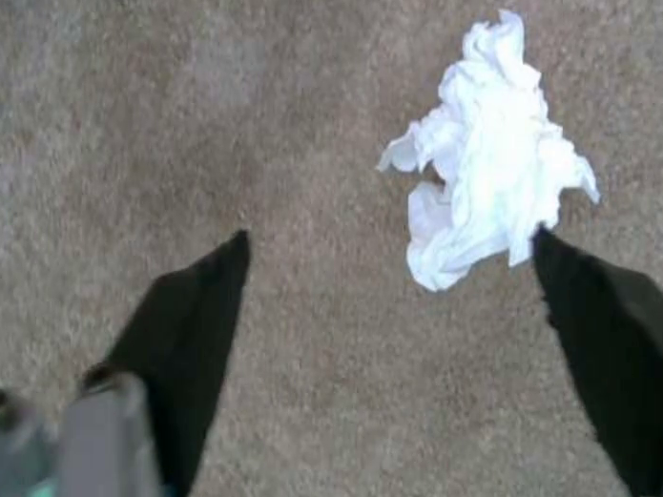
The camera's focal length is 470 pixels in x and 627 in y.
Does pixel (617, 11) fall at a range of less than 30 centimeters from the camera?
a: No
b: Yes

b

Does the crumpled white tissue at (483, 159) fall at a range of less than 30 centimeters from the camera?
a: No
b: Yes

b

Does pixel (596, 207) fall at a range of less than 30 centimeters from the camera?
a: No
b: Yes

b

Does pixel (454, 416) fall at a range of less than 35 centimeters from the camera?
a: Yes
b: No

a

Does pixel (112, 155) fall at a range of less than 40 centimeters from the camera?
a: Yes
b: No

a

